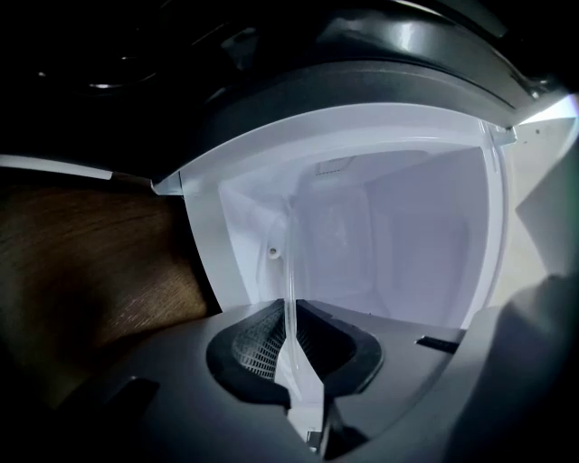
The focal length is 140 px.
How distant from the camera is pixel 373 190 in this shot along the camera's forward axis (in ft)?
0.85

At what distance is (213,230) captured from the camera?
3.01 inches

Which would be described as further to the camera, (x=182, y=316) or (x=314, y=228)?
(x=314, y=228)

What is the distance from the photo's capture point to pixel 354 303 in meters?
0.30

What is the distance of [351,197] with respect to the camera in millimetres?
293

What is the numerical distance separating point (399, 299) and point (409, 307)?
0.03 m

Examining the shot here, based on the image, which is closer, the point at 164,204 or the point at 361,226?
the point at 164,204

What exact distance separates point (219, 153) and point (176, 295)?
0.10 meters

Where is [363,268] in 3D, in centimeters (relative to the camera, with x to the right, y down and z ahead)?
(18.5, 8.8, 31.7)

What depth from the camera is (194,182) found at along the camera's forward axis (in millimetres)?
71

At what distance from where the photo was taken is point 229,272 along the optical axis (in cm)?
8.1

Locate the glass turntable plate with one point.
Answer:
[290, 270]

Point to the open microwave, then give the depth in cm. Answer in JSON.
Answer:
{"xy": [381, 226], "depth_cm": 26.6}

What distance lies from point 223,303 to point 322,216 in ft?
0.91

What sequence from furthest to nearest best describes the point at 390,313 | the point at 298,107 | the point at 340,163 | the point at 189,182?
the point at 390,313 > the point at 340,163 > the point at 189,182 > the point at 298,107

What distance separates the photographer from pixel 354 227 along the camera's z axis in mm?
308

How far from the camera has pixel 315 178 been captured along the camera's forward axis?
24.4 centimetres

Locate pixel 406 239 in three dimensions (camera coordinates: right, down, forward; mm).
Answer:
(210, 10, 203)
